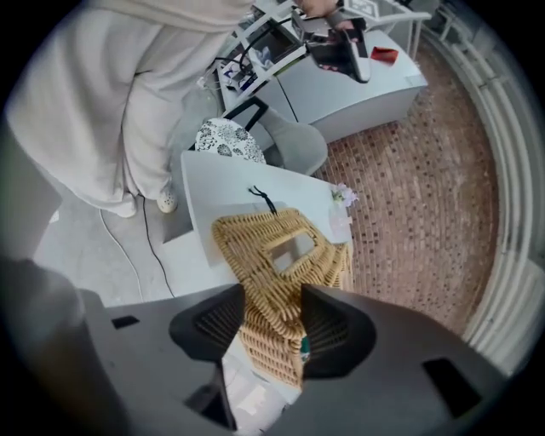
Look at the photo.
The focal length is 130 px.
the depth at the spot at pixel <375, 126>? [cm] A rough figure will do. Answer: 83 cm
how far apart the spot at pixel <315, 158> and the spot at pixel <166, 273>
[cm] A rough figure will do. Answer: 103 cm
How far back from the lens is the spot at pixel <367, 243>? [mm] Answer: 1155 mm
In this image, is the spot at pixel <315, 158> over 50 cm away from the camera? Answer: yep
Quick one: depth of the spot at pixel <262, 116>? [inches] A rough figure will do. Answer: 25 in
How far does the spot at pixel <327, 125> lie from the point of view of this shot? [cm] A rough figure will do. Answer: 77 cm
